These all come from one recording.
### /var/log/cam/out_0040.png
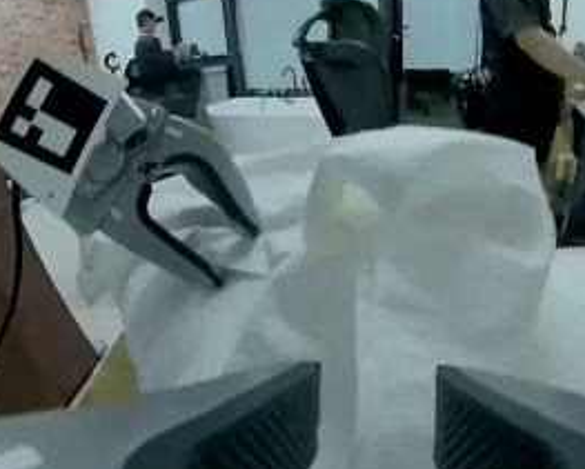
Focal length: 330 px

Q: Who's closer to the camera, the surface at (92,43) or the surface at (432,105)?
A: surface at (432,105)
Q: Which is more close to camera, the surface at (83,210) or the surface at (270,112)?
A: surface at (83,210)
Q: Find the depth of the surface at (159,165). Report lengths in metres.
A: 0.24
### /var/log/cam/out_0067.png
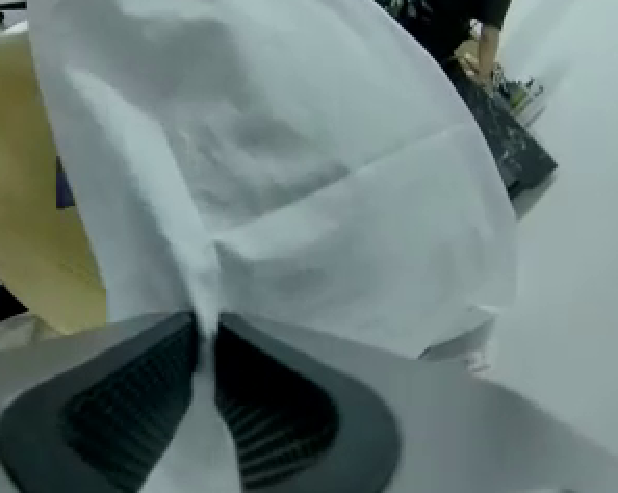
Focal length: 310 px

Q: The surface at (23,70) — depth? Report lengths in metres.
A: 0.21
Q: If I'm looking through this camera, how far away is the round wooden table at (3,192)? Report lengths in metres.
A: 0.17
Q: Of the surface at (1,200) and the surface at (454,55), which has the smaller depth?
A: surface at (1,200)
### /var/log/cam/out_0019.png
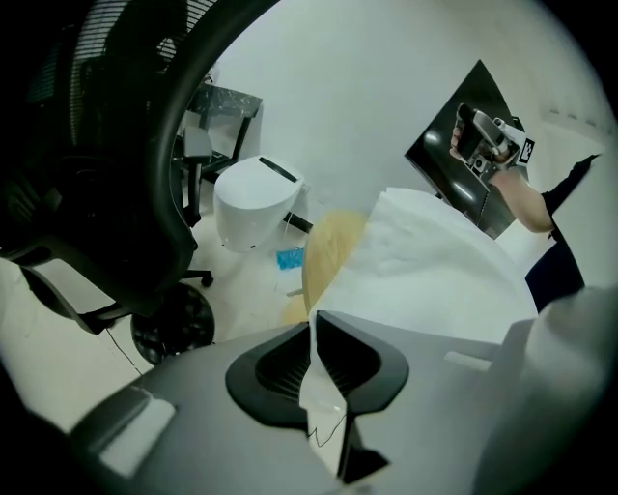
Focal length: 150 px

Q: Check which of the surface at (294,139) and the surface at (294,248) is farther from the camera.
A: surface at (294,248)
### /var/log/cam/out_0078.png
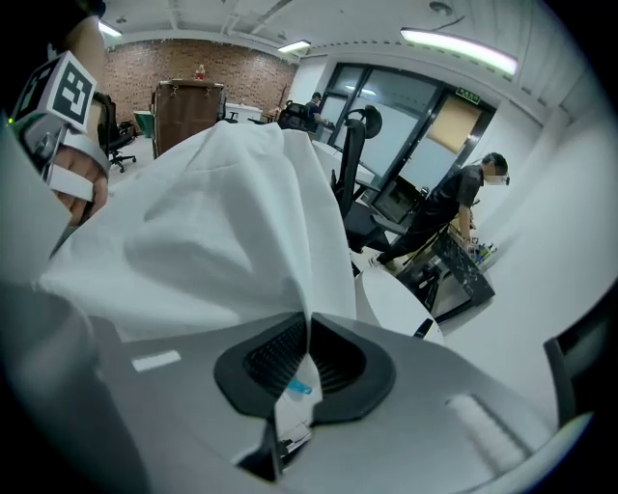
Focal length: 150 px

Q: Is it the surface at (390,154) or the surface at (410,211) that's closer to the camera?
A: surface at (410,211)
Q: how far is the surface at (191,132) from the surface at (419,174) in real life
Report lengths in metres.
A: 2.91
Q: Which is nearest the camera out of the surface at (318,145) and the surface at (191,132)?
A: surface at (191,132)
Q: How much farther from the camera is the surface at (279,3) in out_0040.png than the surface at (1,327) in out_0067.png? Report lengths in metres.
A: 2.18
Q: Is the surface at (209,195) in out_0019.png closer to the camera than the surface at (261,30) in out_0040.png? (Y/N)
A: Y
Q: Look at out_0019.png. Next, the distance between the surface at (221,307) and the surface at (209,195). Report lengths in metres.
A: 0.93
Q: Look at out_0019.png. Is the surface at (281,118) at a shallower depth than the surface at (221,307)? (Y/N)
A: N
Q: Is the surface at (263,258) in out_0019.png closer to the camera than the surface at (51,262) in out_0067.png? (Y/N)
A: N
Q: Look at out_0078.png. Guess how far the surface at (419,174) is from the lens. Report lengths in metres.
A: 1.93
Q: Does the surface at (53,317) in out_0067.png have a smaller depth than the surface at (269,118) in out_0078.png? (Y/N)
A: Y
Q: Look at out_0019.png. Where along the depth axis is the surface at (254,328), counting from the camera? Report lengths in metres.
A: 0.71
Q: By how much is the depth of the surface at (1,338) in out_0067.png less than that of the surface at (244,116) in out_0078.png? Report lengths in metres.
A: 2.28
